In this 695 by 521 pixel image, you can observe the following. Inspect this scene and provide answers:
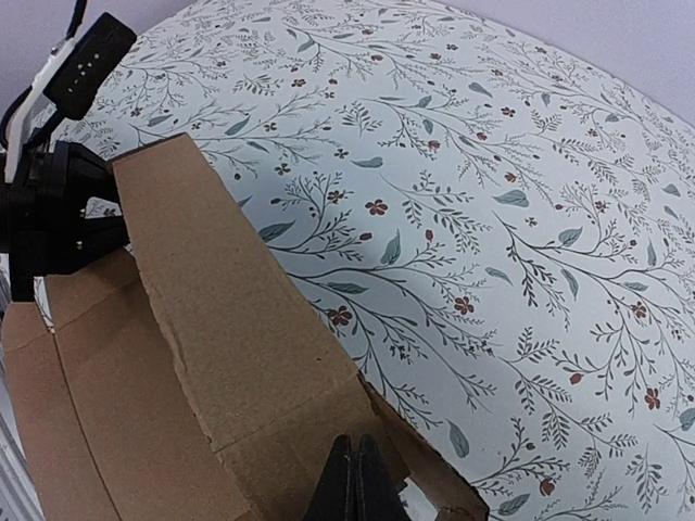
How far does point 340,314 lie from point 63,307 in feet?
0.69

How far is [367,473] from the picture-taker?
0.07m

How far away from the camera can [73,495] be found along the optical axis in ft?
0.51

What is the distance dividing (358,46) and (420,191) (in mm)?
254

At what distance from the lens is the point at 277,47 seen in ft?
1.42

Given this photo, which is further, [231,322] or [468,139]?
[468,139]

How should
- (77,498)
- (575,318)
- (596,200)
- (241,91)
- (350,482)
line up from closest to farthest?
(350,482)
(77,498)
(575,318)
(596,200)
(241,91)

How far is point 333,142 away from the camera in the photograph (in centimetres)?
33.6

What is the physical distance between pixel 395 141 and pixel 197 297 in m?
0.27

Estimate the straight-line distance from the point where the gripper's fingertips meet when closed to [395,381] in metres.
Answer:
0.14

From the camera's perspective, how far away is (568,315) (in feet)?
0.81

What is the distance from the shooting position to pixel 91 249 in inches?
7.21

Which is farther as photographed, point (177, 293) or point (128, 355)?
point (128, 355)

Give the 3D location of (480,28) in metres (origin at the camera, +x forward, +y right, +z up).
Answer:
(0.457, 0.196, 0.343)

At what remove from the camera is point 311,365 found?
105 mm

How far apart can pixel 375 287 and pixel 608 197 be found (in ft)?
0.83

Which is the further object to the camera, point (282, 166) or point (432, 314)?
point (282, 166)

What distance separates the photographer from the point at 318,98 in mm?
371

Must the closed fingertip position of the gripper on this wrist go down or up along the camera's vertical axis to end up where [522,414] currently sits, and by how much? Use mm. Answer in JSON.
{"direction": "down", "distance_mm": 52}

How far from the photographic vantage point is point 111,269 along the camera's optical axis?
239 mm

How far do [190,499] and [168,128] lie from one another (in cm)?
36.1

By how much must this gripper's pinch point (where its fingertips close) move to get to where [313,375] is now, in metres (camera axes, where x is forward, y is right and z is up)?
(0.010, -0.012, 0.019)

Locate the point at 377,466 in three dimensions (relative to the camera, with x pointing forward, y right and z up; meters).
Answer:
(0.074, 0.006, -0.046)

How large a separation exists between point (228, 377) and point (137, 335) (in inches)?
6.27

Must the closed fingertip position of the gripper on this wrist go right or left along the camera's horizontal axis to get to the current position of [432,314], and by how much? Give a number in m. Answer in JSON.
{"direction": "right", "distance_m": 0.057}

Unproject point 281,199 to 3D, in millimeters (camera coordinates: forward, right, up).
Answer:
(306, -57, 50)

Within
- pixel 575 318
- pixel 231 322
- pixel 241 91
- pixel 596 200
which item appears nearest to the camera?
pixel 231 322
